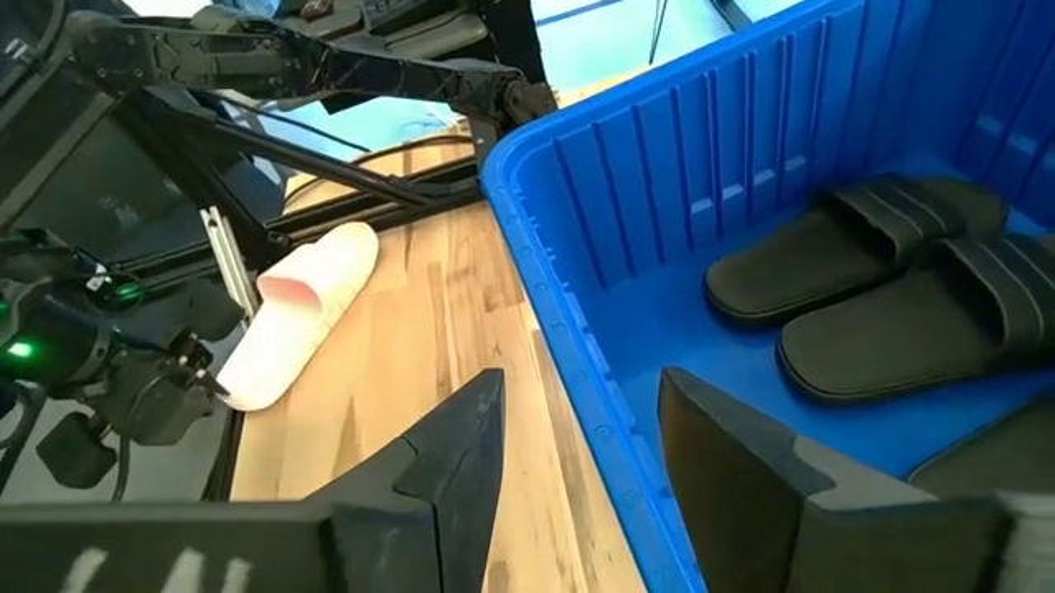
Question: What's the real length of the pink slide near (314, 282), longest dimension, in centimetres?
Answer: 24.5

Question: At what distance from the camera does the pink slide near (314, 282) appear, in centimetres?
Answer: 57.4

